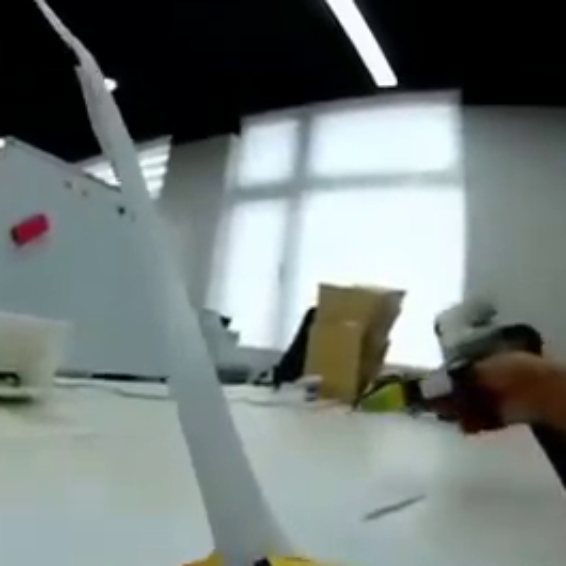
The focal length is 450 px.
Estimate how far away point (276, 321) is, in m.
2.871
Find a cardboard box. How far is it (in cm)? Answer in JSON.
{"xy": [347, 344], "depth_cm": 166.8}
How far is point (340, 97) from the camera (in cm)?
278.4
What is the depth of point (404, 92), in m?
2.533
